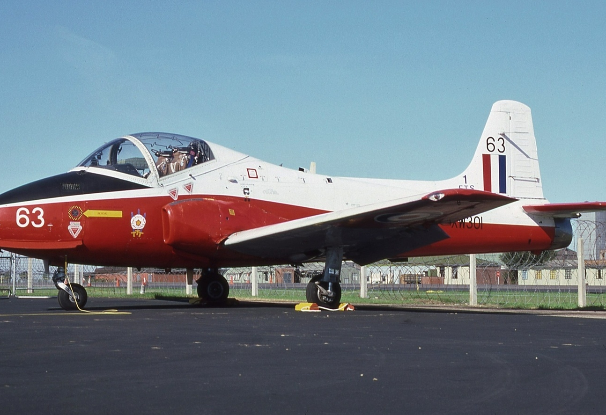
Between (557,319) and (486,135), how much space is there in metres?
7.94

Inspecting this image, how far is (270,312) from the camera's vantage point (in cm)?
1391

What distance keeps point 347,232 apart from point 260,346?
296 inches

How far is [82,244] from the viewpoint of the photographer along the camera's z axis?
13.8 m

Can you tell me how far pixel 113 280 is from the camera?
42.8m

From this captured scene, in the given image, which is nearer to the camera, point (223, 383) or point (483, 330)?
point (223, 383)

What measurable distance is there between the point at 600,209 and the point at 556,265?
5.22m

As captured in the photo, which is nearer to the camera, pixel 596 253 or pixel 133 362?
pixel 133 362

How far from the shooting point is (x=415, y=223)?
15061 millimetres

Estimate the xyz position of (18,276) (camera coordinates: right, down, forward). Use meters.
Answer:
(-10.89, 2.66, 26.88)

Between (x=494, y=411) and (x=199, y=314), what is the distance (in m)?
9.45

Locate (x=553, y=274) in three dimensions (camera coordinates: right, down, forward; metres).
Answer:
(15.41, 4.12, 42.83)

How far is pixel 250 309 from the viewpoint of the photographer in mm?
15378

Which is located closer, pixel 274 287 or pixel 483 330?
pixel 483 330

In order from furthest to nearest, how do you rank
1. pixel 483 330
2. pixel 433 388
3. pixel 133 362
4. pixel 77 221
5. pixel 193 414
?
pixel 77 221
pixel 483 330
pixel 133 362
pixel 433 388
pixel 193 414

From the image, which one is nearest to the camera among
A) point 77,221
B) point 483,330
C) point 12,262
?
point 483,330

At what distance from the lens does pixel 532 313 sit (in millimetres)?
15198

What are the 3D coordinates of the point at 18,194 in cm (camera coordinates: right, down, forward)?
(-544, -24, 1341)

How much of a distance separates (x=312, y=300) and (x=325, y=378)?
34.1 ft

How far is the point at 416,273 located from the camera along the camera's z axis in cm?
2893

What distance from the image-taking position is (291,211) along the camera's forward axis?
16144 millimetres

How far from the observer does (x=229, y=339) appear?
8.19 meters

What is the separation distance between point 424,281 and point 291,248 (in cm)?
4727
